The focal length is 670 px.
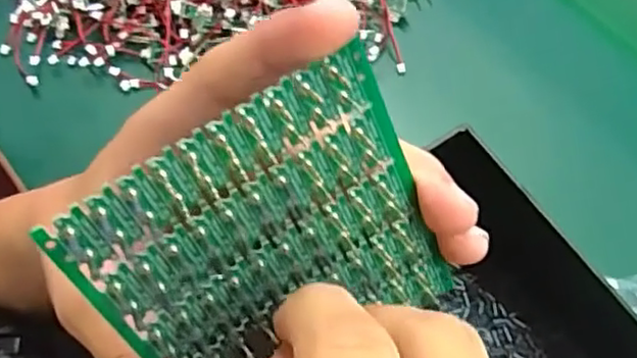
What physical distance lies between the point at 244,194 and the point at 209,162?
0.041 ft

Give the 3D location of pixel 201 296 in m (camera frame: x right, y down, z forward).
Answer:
(-0.029, 0.029, 0.165)

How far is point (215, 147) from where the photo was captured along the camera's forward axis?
5.89 inches

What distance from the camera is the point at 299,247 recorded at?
17.2 centimetres

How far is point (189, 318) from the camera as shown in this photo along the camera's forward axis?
166mm

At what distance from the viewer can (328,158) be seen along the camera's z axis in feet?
0.54

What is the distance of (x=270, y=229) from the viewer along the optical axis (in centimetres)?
16.6

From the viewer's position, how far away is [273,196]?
0.16 metres

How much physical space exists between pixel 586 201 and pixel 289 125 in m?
0.28

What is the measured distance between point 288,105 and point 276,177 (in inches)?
0.73

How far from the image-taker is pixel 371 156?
169 mm

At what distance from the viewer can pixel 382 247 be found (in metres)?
0.18

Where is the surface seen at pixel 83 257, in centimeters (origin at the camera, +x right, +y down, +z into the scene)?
(-5.1, 1.7, 14.7)

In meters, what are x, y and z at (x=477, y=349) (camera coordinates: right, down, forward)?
(0.034, 0.036, 0.140)

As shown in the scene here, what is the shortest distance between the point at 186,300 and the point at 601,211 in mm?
287

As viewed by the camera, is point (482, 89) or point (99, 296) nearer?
point (99, 296)

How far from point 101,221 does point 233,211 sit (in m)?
0.03

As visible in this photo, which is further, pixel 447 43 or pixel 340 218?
pixel 447 43

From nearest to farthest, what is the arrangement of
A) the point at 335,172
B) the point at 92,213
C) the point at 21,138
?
the point at 92,213 → the point at 335,172 → the point at 21,138

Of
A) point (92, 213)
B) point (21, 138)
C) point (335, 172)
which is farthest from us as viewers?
point (21, 138)

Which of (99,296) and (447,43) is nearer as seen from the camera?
(99,296)

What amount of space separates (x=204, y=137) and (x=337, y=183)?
1.47 inches

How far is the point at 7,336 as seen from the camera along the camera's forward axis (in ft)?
0.90
